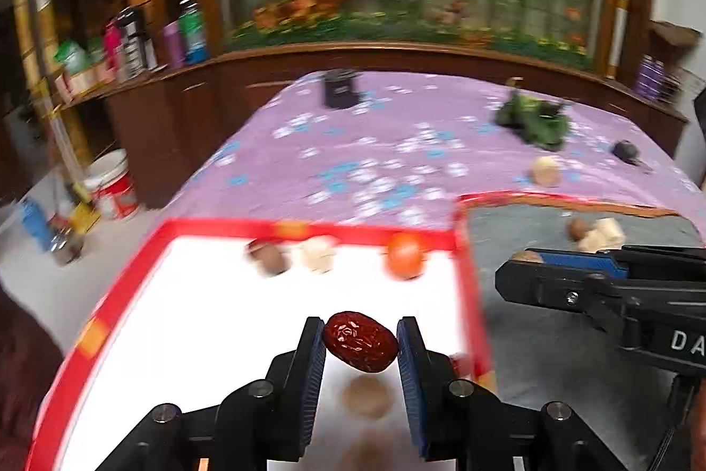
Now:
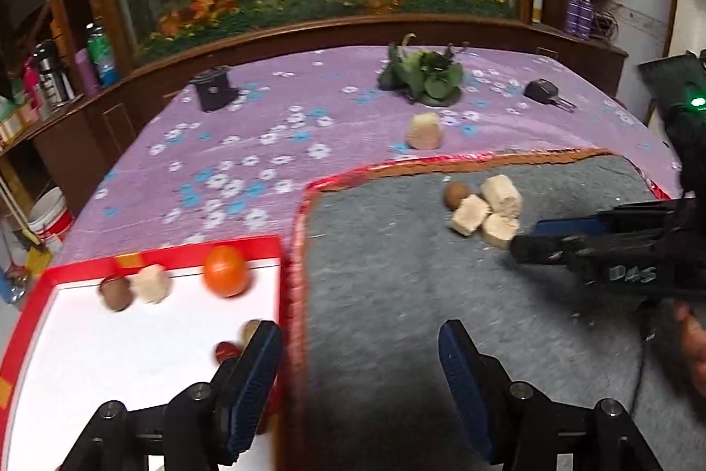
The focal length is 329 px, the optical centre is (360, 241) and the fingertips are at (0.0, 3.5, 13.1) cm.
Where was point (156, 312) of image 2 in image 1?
[320, 280]
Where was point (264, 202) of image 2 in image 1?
[416, 203]
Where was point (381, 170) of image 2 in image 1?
[517, 197]
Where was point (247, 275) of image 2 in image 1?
[422, 262]
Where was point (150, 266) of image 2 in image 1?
[319, 236]
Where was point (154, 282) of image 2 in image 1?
[327, 252]
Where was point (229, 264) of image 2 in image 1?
[417, 249]
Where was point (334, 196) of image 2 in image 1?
[482, 210]
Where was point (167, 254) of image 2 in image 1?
[337, 230]
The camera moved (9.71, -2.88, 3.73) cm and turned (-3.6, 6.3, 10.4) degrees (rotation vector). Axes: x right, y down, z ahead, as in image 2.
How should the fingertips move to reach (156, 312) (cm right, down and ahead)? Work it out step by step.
Match in image 1: (320, 280)
Lens distortion: too large to triangulate
Depth ≈ 20.3 cm
Right of the camera ≈ -14.9 cm
Down from the camera ≈ 5.1 cm
Offset = (right, down, depth) − fingertips = (-14.9, 5.1, 20.3) − (0.0, 3.5, 13.1) = (-14.9, 1.6, 7.2) cm
Between the fingers? no
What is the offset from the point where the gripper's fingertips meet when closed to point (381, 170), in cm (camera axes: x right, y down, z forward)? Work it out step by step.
Match in image 1: (517, 197)
Lens distortion: too large to triangulate
Depth ≈ 28.2 cm
Right of the camera = (x − centre x) × depth ÷ focal length = (381 − 360) × 28.2 ÷ 329 = 1.8 cm
Down from the camera = (y − centre y) × depth ÷ focal length = (170 − 241) × 28.2 ÷ 329 = -6.1 cm
Offset = (right, down, depth) − fingertips = (1.8, -6.1, 28.2) − (0.0, 3.5, 13.1) = (1.8, -9.6, 15.1) cm
Between the fingers? no
